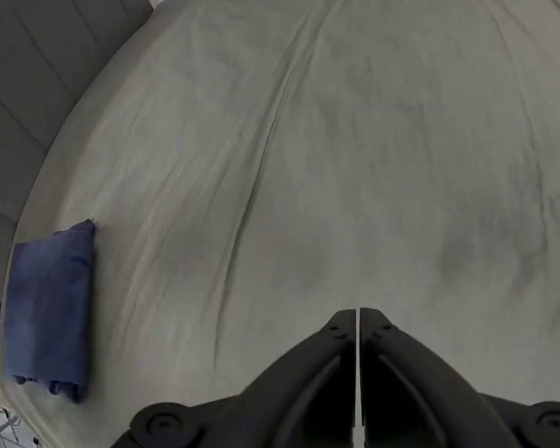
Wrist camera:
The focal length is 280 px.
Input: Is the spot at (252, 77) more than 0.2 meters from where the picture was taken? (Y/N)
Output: Y
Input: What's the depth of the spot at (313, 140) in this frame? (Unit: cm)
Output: ~25.4 centimeters
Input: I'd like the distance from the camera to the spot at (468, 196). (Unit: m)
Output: ~0.187 meters
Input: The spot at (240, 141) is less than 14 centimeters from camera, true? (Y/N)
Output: N
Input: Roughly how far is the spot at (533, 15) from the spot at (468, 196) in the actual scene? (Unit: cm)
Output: ~47.8 centimeters
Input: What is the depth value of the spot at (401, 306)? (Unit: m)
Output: ~0.177 meters
